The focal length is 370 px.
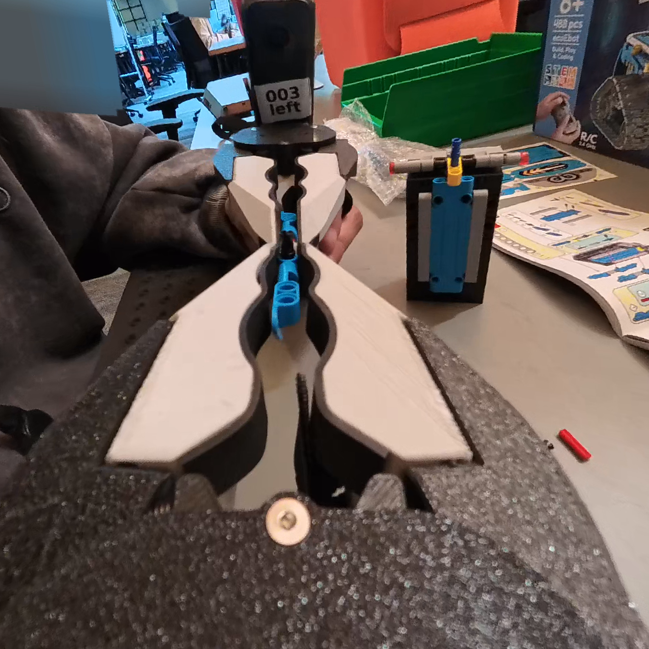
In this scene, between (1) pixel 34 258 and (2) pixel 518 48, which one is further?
(2) pixel 518 48

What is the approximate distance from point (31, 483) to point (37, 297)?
0.956 ft

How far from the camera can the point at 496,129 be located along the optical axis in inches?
21.58

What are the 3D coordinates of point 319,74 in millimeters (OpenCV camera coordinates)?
(-20, -873, 1199)

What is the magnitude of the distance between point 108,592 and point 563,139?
24.31 inches

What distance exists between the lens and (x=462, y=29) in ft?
2.063

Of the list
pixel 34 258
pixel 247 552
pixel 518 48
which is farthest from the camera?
pixel 518 48

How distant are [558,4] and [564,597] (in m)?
0.587

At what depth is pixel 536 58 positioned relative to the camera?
48.4 cm

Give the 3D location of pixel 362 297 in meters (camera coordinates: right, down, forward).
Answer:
(0.010, -0.008, 0.103)

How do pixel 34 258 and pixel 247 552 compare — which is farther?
pixel 34 258

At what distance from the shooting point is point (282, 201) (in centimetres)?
23.8

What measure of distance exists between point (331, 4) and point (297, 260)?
882 mm

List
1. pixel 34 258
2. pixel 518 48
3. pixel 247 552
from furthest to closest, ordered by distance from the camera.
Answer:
pixel 518 48 → pixel 34 258 → pixel 247 552

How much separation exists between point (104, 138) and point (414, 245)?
32.1 centimetres

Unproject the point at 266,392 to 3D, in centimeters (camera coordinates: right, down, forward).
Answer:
(-4.2, 4.5, 26.0)

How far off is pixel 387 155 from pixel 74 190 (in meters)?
0.339

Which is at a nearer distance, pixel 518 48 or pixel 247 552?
pixel 247 552

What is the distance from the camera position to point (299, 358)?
279 mm

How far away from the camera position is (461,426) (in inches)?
2.90

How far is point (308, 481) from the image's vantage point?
210 mm

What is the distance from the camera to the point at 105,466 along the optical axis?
63 mm

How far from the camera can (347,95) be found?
0.635 m
